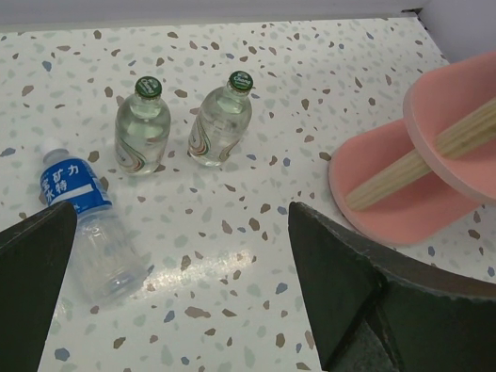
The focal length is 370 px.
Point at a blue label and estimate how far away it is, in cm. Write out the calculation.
Position in the image: (70, 179)
Opposite edges: (47, 200), (96, 178)
Apparent size = √((96 − 47)² + (200 − 178)²) = 54 px
Actual size ≈ 6.0 cm
Depth = focal length × actual size / apparent size = 370 × 6.0 / 54 = 41.1 cm
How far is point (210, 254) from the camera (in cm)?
47.4
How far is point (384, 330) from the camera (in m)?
0.074
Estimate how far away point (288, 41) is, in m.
0.705
